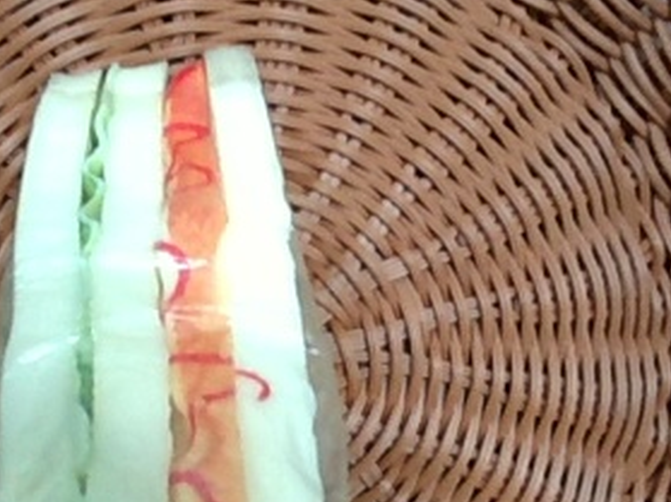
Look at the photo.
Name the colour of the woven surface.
The woven surface is brown.
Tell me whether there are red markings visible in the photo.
Yes, there are curved red markings visible.
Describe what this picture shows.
A wrapped sandwich with white bread and green and orange fillings lies on the left side of a brown woven basket.
Which sits further from the lens, the sandwich @ (167,455) or the basket @ (650,166)?
basket
